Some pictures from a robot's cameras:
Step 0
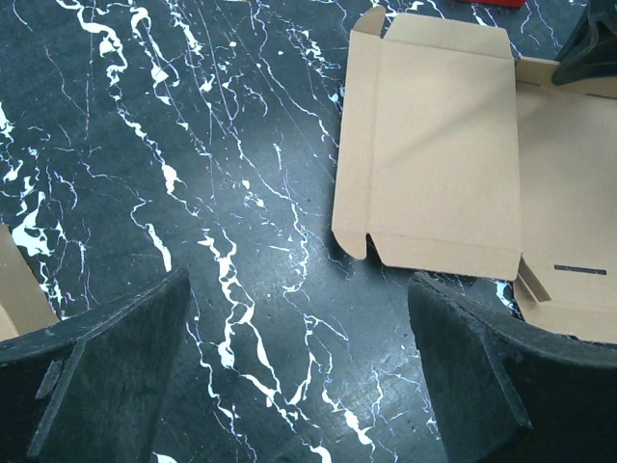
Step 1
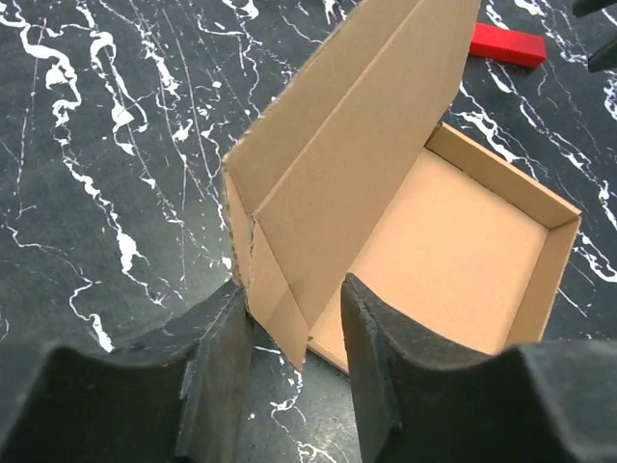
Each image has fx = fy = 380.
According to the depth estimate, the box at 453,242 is 30 centimeters from the camera.
